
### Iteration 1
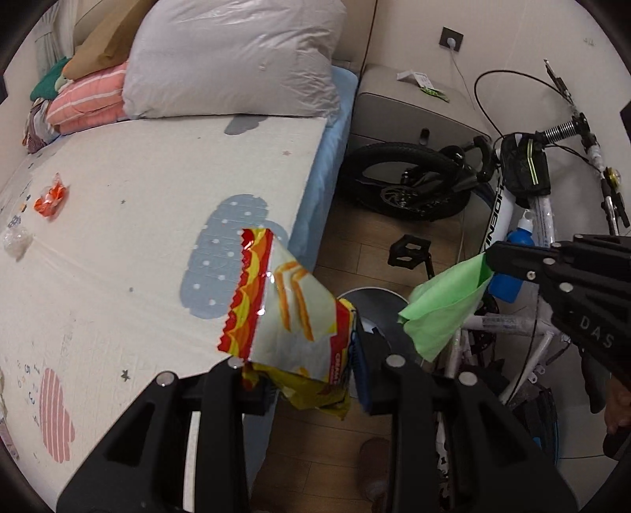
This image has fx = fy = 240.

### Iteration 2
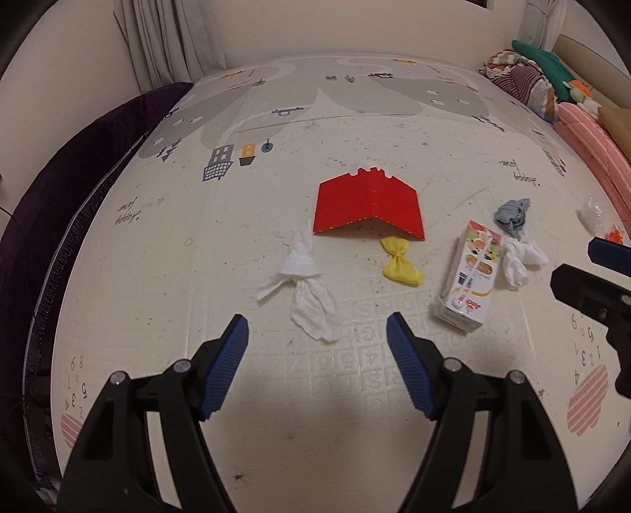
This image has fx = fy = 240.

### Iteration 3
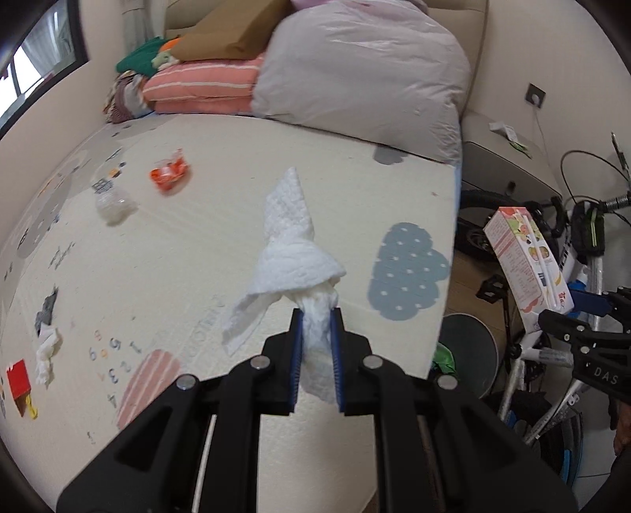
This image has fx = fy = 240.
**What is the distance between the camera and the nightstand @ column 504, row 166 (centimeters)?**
55.7 cm.

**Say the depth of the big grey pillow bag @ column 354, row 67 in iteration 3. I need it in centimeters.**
36.0 cm.

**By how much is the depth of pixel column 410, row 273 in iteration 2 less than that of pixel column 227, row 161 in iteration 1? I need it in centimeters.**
7.2 cm.

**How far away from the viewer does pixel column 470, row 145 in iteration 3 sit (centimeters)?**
58.4 cm.

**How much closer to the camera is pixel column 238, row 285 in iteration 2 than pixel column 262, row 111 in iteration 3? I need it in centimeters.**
26.9 cm.

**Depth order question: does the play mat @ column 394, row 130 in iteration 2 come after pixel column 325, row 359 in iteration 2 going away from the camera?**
Yes.

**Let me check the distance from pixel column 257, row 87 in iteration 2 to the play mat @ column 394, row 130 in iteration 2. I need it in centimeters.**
51.6 cm.

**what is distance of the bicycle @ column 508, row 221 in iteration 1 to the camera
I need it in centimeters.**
39.1 cm.

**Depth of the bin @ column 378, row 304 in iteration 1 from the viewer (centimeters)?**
51.9 cm.

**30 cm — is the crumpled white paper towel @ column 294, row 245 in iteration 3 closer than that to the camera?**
Yes.

